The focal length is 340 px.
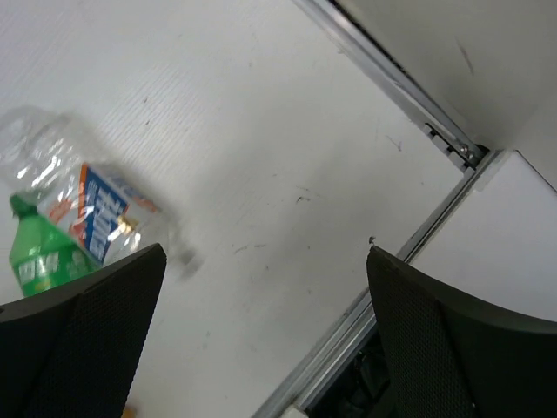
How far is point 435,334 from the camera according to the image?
84mm

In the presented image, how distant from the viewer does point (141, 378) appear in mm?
377

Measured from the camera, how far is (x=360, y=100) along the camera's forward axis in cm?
36.6

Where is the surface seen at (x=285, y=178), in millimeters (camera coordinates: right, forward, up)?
(8, 367, 38)

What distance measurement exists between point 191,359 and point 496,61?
0.431m

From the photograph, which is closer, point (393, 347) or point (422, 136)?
point (393, 347)

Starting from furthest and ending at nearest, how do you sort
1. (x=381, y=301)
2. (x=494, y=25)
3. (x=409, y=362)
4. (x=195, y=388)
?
(x=195, y=388)
(x=494, y=25)
(x=381, y=301)
(x=409, y=362)

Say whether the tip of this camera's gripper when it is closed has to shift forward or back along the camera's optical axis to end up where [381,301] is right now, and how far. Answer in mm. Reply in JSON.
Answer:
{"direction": "back", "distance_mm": 21}

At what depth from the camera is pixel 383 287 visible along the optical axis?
12.6 cm

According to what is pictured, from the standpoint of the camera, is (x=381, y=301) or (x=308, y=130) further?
(x=308, y=130)

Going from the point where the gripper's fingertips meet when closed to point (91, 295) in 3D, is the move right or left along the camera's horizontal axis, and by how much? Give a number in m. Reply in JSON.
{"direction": "left", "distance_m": 0.046}

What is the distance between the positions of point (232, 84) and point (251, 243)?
0.545 feet

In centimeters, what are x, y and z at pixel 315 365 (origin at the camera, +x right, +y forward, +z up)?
(4.4, 40.3, -17.9)

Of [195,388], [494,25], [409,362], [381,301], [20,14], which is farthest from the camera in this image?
[195,388]

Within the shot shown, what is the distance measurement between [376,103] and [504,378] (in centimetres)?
35.0

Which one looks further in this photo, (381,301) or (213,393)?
(213,393)

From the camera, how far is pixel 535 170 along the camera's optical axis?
402 millimetres

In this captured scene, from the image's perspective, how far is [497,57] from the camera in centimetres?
30.4

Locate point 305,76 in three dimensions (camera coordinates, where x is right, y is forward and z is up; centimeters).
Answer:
(2.8, 35.5, 14.4)

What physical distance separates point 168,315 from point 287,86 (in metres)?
0.276

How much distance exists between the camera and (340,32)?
356 millimetres

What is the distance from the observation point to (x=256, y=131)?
1.167 ft

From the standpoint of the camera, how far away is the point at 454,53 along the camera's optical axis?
33.5 centimetres

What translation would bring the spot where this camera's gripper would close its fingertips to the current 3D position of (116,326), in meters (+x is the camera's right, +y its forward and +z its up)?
(-0.046, -0.042, -0.019)

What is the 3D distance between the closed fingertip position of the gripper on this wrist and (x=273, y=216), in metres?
0.222

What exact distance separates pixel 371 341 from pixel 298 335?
0.086 meters

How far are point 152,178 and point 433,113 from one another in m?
0.321
